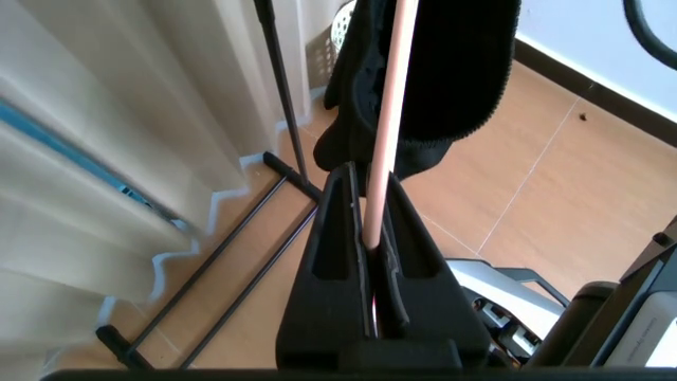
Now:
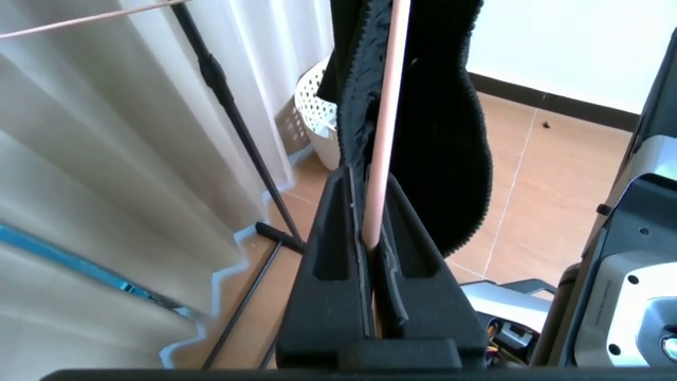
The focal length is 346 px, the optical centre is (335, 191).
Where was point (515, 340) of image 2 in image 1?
[493, 320]
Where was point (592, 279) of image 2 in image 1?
[634, 313]
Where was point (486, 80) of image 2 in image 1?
[533, 53]
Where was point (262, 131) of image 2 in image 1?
[292, 58]
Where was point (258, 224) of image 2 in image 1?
[266, 154]
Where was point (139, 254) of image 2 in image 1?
[144, 162]
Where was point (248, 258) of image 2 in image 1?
[250, 185]
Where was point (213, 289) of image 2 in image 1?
[211, 208]
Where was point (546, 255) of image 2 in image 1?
[543, 248]
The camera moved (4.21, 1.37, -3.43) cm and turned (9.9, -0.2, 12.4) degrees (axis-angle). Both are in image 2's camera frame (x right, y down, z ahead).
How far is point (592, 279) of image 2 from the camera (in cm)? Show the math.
In image 1: (634, 313)
Lens distortion: small
With the camera's turn undone = (634, 313) rotated by (-9.9, 0.2, -12.4) degrees = (682, 311)
Shift in x = 682 - 592 = 90 px
Pixels from centre = 682 - 335 = 347 px
Depth = (focal length · move right - pixels from centre · move ahead) / shift = (346 · 4.21 - 347 · (-3.43)) / 90 = (1456.66 - (-1190.21)) / 90 = 2646.87 / 90 = 29.4 cm
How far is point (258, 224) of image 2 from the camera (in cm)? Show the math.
In image 1: (266, 154)
Lens distortion: small
With the camera's turn undone = (266, 154) rotated by (-9.9, 0.2, -12.4) degrees = (267, 229)
Shift in x = 267 - 258 = 9 px, too small to triangulate
Estimated depth ≈ 128.0 cm
